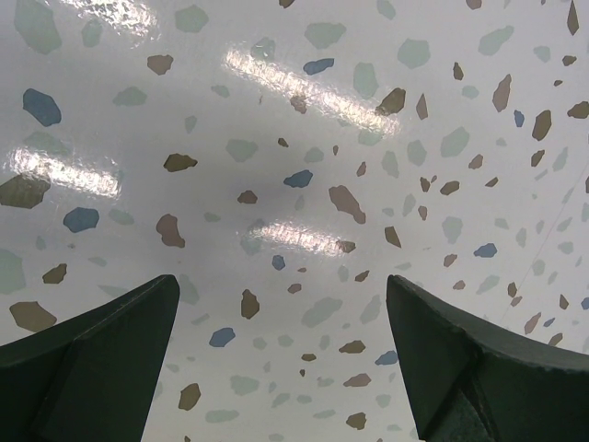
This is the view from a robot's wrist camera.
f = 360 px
> The spot at (328, 38) — depth (cm)? Tell me briefly.
17.5 cm, roughly.
> Tell me the distance from the camera to the spot at (219, 293). Report lengths in cm. Tell me briefly.
Close to 20.3 cm.
> What's the range from the camera to the spot at (27, 20) (cm)? Tell me briefly.
Roughly 14.1 cm.
> How far away from the viewer does the spot at (288, 360) sit (cm)? Tell me briefly.
23.2 cm or so.
> For the spot at (188, 231) and the spot at (53, 68), whose distance to the camera is larger? Tell me briefly.
The more distant is the spot at (188, 231).
> What's the camera depth reading for the spot at (15, 74) (cm)? Tell me briefly.
Looks like 14.6 cm.
> Next, the distance between the spot at (328, 38) and the spot at (288, 360). Report lengths in cm. Tell me briefly.
Approximately 18.9 cm.
